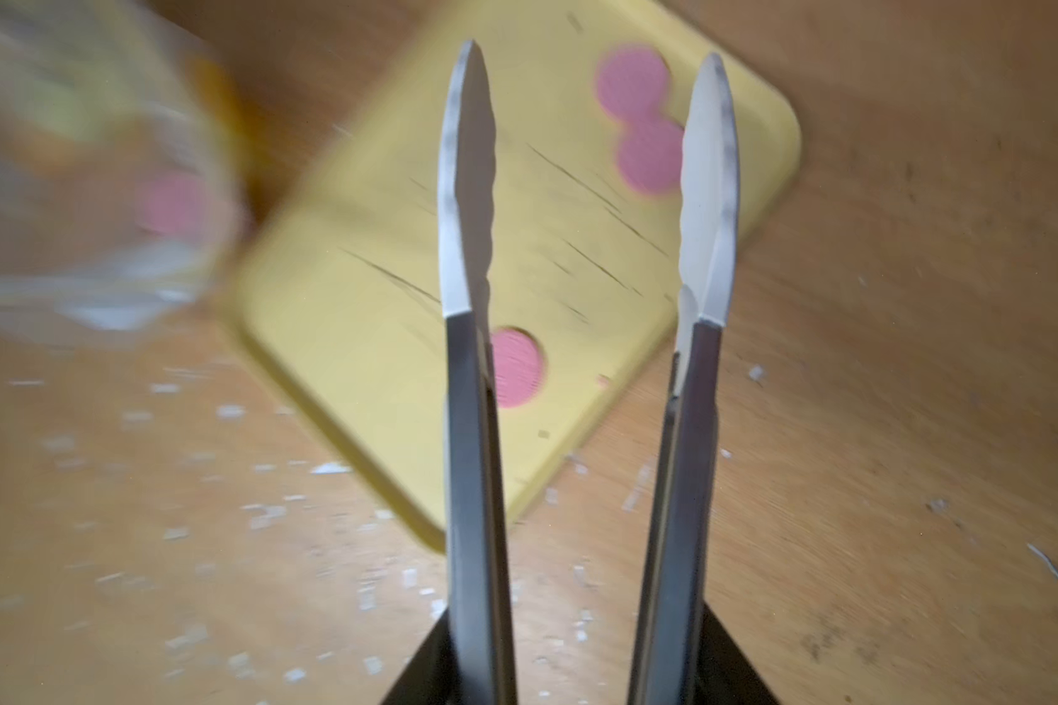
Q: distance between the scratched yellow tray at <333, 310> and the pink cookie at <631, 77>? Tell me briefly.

Roughly 21.8 centimetres in a straight line.

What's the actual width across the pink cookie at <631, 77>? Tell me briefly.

It measures about 4.2 centimetres.

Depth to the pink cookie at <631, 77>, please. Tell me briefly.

Somewhere near 24.6 centimetres.

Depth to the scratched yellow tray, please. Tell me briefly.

It's roughly 25.5 centimetres from the lens.

